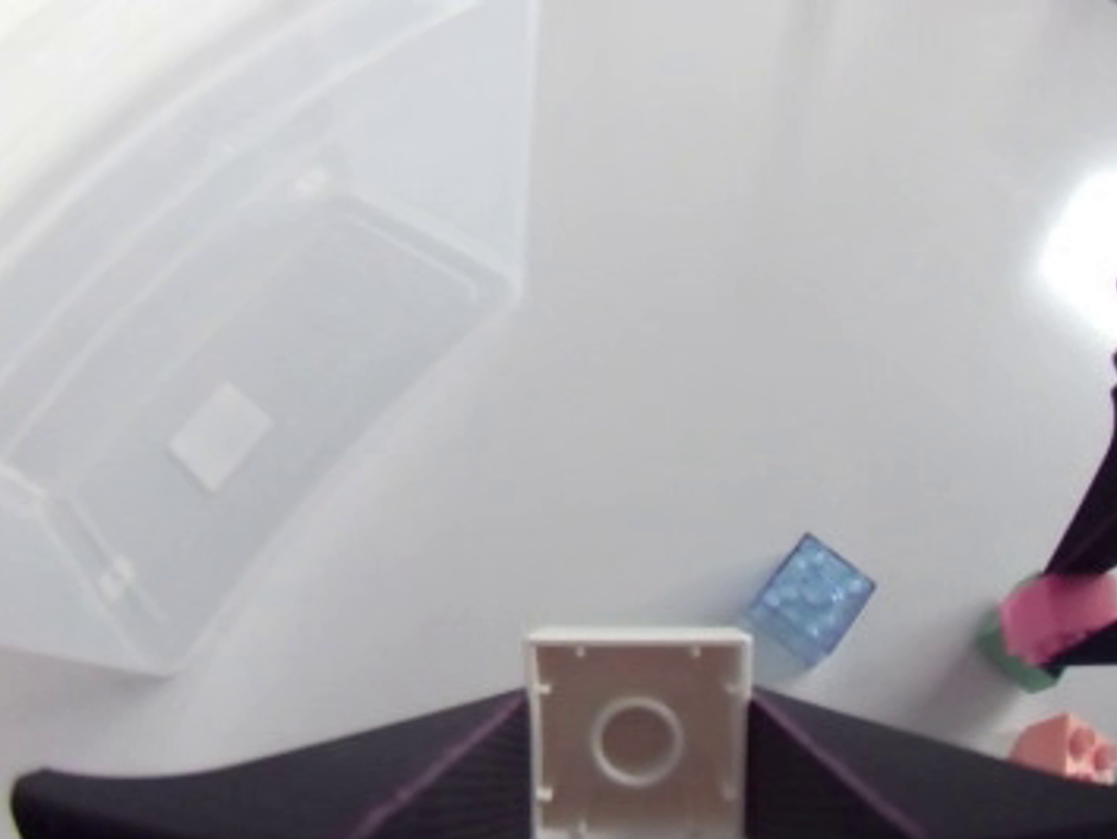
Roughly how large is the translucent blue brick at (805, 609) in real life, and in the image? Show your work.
True size ≈ 3.5 cm
Edges: (780, 643), (843, 560)
Size in the image = √((843 - 780)² + (643 - 560)²) = 104 px
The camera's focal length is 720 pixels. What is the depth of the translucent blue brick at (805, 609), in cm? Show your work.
Depth = focal length · true size / size in the image = 720 · 3.5 / 104 = 24.2 cm
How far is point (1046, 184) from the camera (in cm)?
35.6
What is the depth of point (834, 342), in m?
0.30
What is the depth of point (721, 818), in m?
0.10
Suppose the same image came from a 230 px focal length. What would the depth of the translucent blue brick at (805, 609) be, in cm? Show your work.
Depth = focal length · true size / size in the image = 230 · 3.5 / 104 = 7.7 cm
